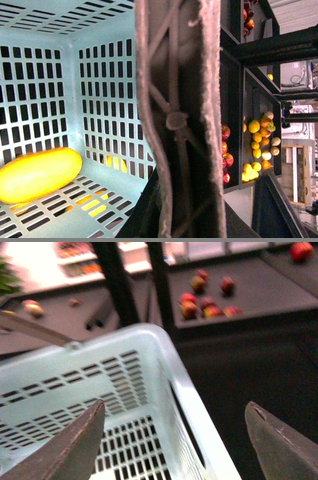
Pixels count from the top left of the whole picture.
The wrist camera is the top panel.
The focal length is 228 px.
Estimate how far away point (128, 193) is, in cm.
29.9
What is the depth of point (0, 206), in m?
0.268
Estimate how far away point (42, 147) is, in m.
0.312
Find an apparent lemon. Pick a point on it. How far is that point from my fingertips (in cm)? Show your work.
Where the fingertips would meet: at (177, 160), depth ≈ 10.2 cm
Apparent lemon: at (35, 172), depth ≈ 27.3 cm
Ahead = object depth - fingertip depth = 27.3 - 10.2 = 17.1 cm
Right of the fingertips ≈ -15.5 cm
Down from the fingertips ≈ 4.7 cm
Straight-line distance = sqrt(ahead^2 + right^2 + down^2) = sqrt(17.1^2 + (-15.5)^2 + 4.7^2) = 23.6 cm
